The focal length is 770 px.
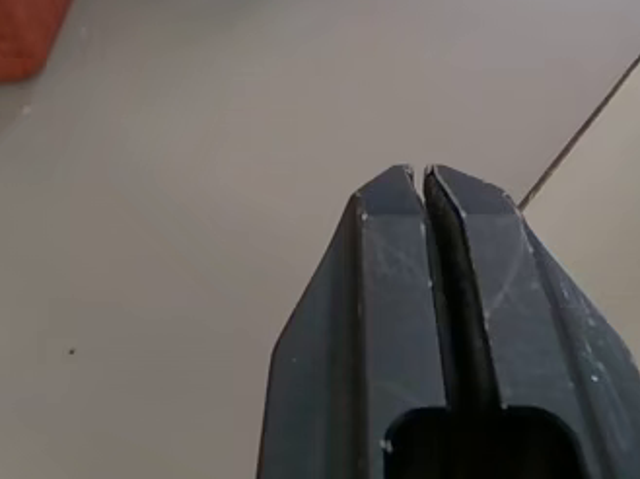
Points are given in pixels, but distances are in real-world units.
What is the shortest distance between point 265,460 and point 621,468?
0.027 metres

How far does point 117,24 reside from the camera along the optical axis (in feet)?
0.944

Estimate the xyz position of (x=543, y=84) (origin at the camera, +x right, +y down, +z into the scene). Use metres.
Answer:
(0.074, -0.052, 0.250)

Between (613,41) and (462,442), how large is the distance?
8.99 inches

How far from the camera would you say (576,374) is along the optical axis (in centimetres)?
6.5

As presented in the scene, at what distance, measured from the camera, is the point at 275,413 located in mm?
64

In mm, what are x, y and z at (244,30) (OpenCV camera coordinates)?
(-28, -77, 279)

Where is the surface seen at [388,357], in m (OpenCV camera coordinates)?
(0.006, 0.009, 0.064)

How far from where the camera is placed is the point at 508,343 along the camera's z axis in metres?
0.066

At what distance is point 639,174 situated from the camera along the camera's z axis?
0.740 ft

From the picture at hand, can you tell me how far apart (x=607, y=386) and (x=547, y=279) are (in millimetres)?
12

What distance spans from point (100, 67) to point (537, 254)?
23.4 centimetres

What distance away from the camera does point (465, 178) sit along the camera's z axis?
82 millimetres

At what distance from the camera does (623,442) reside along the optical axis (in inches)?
2.40

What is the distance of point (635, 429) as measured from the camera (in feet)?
0.203

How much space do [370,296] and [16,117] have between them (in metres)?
0.229

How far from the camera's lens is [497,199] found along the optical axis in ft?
0.260
